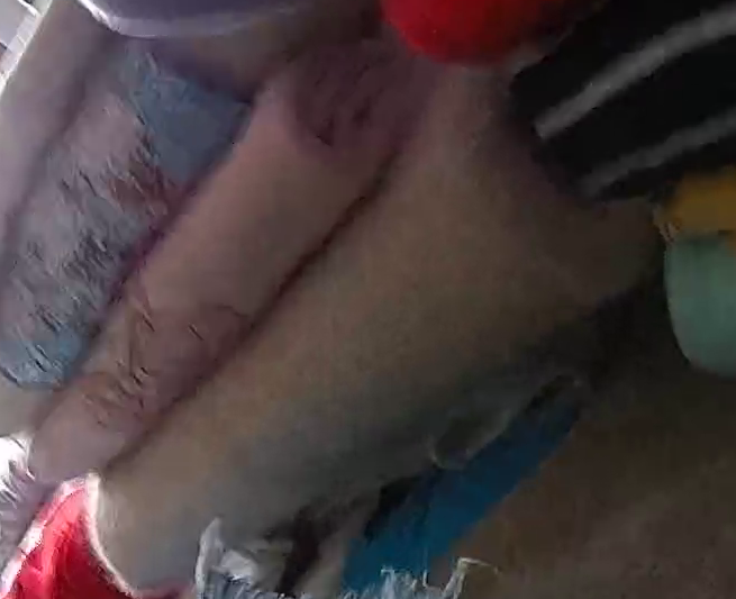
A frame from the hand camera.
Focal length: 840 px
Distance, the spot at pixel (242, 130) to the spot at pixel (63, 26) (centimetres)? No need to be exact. 5 cm.
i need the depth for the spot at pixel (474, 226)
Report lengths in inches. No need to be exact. 6 in.
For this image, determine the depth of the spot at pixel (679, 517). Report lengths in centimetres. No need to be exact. 13 cm.
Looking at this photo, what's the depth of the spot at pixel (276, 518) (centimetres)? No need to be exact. 24 cm.
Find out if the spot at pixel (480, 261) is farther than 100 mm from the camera Yes.
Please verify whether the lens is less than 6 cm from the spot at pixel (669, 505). No.
